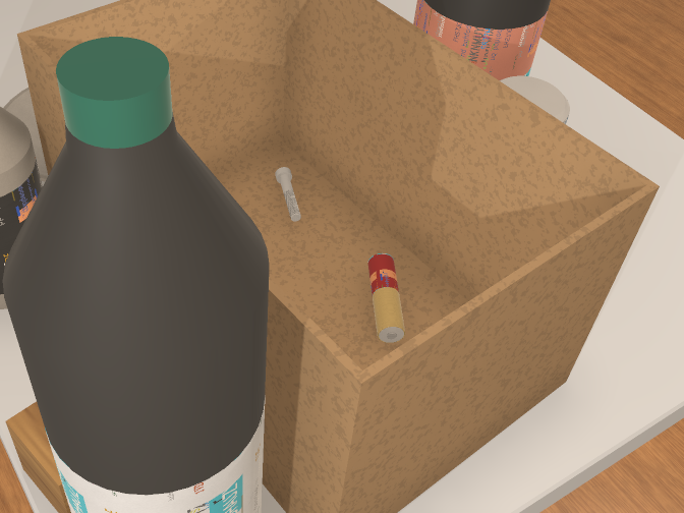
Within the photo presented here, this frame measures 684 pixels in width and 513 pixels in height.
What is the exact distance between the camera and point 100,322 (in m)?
0.249

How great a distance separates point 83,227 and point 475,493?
0.330 meters

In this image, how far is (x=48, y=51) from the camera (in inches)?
19.52

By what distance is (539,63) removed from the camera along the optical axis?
81.1 centimetres

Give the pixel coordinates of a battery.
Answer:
(386, 298)

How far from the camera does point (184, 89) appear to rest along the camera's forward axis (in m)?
0.587

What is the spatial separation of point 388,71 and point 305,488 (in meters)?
0.269

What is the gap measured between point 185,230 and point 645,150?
0.576 metres

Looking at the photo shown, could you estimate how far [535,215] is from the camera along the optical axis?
504mm

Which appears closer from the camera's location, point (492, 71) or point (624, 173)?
point (624, 173)

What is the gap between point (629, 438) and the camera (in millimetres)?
532

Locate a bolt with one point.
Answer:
[288, 191]

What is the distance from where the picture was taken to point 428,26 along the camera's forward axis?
57.5 cm

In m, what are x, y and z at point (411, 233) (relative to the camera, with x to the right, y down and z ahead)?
(0.050, -0.016, 0.610)

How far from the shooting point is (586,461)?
0.517 m

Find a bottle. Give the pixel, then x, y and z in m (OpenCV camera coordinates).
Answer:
(140, 301), at (-0.059, 0.013, 0.248)

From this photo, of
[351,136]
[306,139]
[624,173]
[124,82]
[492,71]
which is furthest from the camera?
[306,139]

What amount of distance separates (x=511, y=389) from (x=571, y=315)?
54 millimetres

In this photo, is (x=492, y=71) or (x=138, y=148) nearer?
(x=138, y=148)

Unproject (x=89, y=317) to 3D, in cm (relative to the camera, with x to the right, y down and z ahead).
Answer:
(-7.5, 1.8, 24.9)
